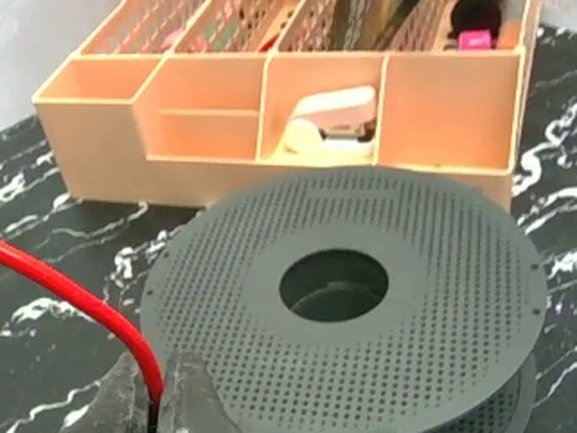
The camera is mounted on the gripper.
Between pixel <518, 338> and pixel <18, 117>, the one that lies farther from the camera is pixel <18, 117>.
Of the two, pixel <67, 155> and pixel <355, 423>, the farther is pixel <67, 155>.
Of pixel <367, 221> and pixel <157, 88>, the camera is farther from pixel <157, 88>.
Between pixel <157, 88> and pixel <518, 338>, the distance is 315 mm.
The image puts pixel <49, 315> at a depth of 501 mm.
